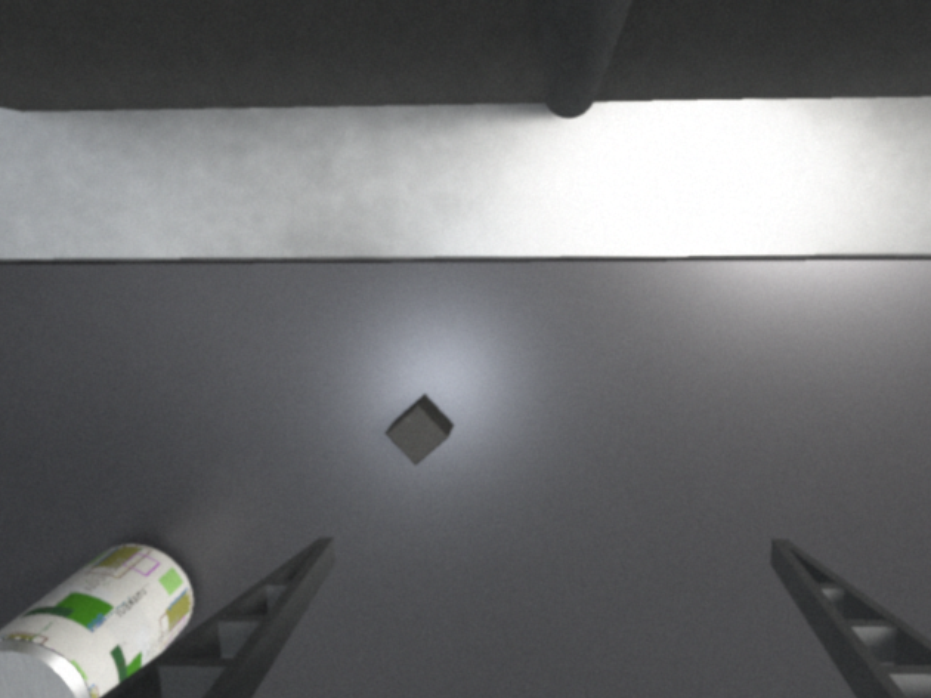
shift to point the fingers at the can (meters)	0.252 to the left, then 0.155 down
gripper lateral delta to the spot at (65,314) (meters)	0.302 to the left
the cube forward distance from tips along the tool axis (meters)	0.259
